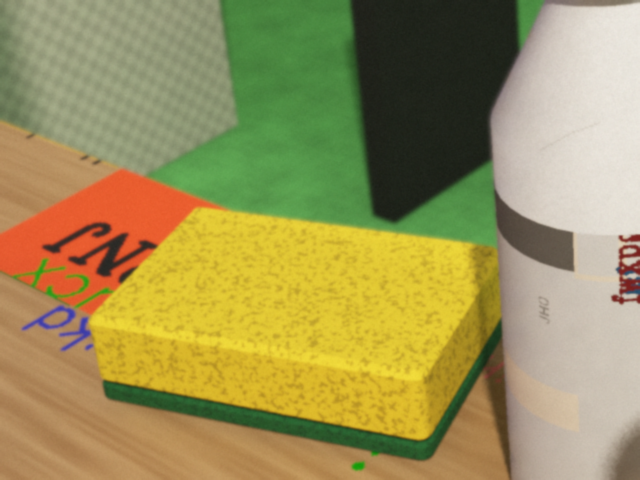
between point column 607, row 22 and point column 170, row 265 which is further from camera
Point column 170, row 265 is further away.
What's the range from the camera to the sponge located at column 304, row 330 (inches)? Round it.
Maybe 16in.
Estimate, in the real 3D scene, the distance from the sponge located at column 304, row 330 to point column 235, row 76. Measure in inches. Round it.
69in or so.
How far from the camera would you say point column 254, row 308 is (inches)? Round it.
Point column 254, row 308 sits about 17in away.
Taking point column 276, row 287 as the reference, how far behind it is point column 531, row 8 in depth (inches)? Round it.
Point column 531, row 8 is 71in farther back.
How far is point column 235, row 76 from me, looking through this camera (inches)? Round it.
It's about 84in away.
Tell me the distance from the viewpoint to point column 216, row 411. Measure in inches. Round it.
Its depth is about 17in.
